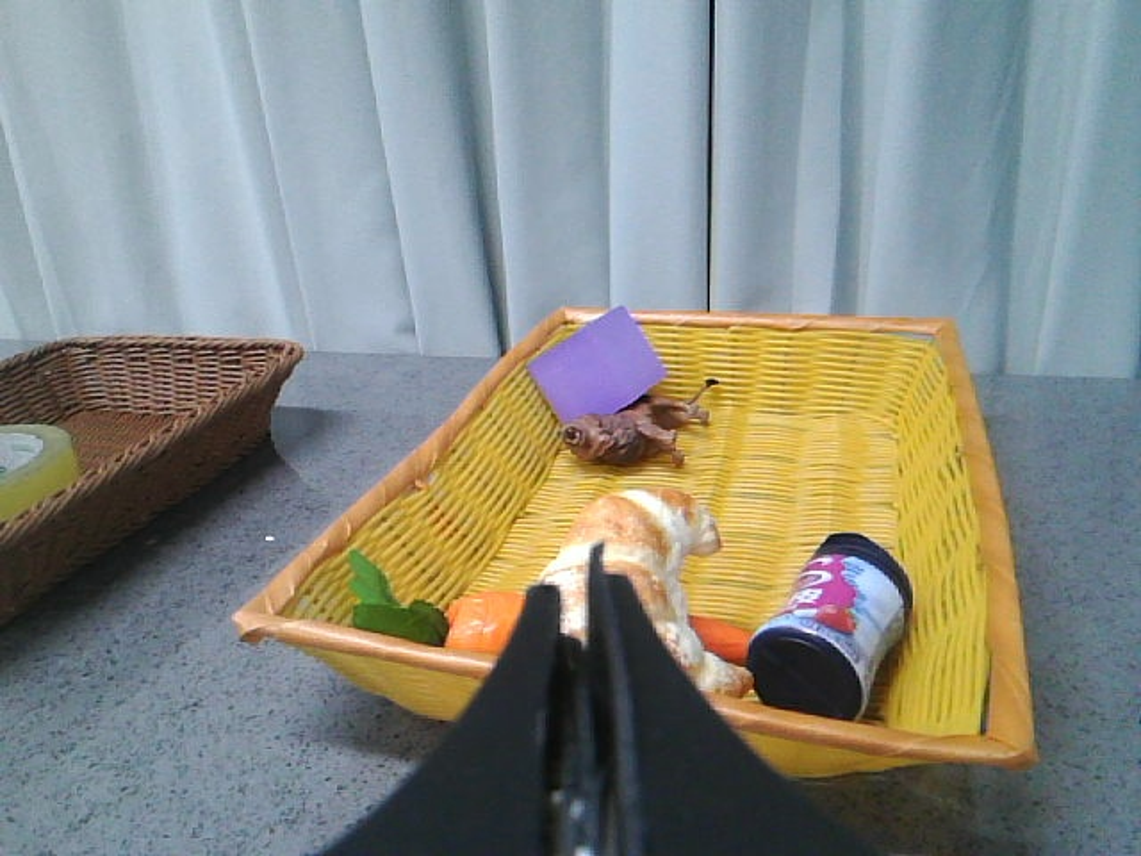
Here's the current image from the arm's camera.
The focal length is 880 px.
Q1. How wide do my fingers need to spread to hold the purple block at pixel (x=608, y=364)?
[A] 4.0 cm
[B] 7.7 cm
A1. B

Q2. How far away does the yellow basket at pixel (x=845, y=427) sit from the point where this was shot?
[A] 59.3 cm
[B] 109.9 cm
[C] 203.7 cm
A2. A

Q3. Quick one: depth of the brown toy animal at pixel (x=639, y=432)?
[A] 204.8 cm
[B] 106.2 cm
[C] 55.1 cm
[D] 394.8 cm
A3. C

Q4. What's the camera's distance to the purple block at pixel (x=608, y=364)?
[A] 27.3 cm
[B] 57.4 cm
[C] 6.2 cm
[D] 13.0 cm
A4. B

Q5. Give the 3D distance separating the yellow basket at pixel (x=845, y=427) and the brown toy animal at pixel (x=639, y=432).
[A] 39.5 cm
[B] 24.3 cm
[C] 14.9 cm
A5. C

